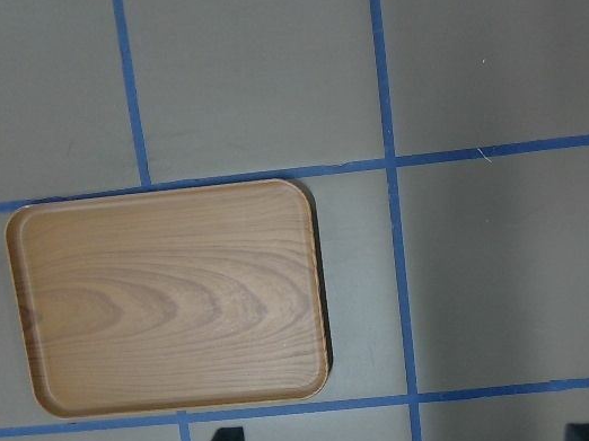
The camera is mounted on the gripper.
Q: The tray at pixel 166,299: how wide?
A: Maybe 31.2 centimeters.
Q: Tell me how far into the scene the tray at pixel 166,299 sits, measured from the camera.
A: About 53.2 centimeters.
